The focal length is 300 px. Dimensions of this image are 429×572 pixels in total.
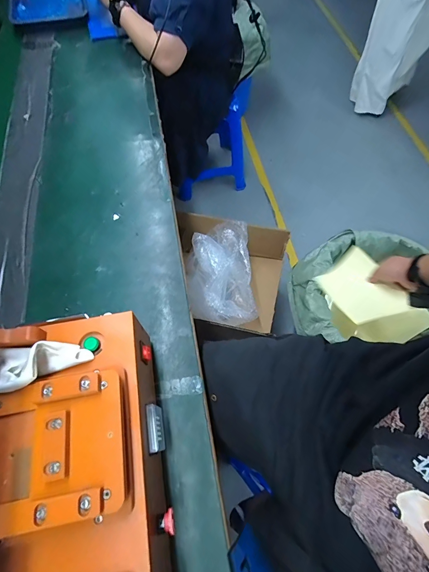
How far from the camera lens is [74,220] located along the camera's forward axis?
585mm

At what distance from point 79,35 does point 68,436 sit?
1.107 m

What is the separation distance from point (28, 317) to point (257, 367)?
1.238ft

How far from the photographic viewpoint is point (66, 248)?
0.553 m

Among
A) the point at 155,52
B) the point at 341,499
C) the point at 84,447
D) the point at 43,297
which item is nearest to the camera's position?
the point at 84,447

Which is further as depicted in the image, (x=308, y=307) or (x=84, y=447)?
(x=308, y=307)

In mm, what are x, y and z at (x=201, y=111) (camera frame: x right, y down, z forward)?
(-47, -634, 1100)

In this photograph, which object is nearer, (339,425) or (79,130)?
(339,425)

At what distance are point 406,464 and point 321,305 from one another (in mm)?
537

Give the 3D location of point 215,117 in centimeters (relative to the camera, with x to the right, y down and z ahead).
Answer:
(0.5, -65.9, 118.1)

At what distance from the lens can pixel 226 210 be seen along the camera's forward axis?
1.657m

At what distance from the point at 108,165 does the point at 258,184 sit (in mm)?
1070

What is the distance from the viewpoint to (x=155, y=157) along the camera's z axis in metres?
0.665

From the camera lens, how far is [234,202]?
1.637 metres

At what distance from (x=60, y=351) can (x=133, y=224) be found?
12.50 inches

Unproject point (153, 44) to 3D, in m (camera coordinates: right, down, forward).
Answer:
(-0.158, -0.626, 0.789)

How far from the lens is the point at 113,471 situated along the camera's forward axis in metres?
0.266

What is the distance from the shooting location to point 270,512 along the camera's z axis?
473mm

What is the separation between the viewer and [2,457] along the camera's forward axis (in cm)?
27.7

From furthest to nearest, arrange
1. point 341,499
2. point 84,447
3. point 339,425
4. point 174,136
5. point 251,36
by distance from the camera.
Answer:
point 251,36 > point 174,136 > point 339,425 > point 341,499 > point 84,447

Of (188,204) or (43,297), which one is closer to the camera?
(43,297)

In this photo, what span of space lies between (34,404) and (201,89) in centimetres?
107.8

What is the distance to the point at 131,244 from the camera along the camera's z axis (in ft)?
1.853
